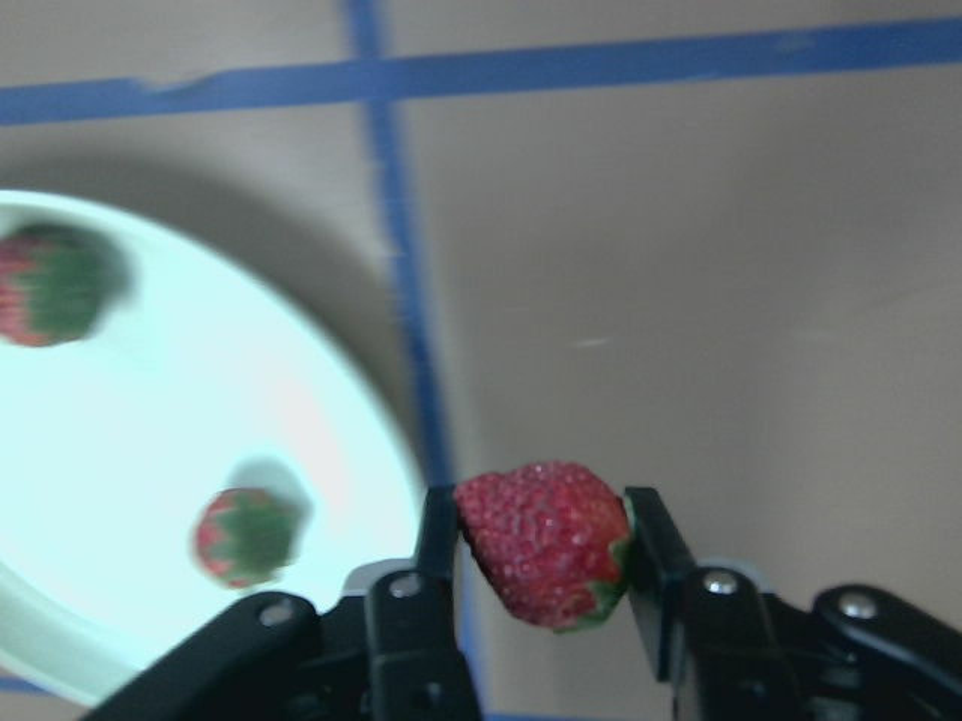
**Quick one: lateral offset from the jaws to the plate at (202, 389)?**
Estimate: 101 millimetres to the left.

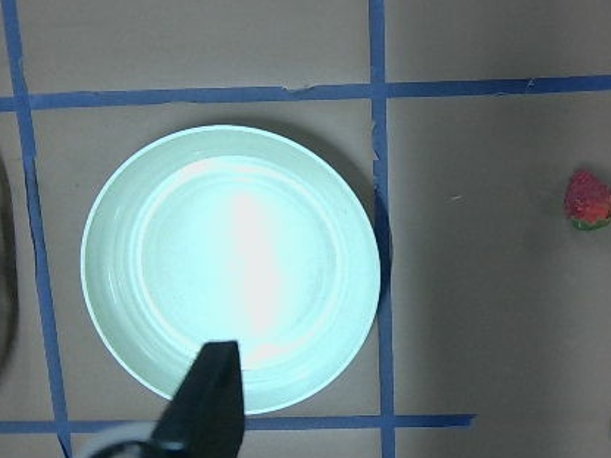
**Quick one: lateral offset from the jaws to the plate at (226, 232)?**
Estimate: 132 millimetres to the left.

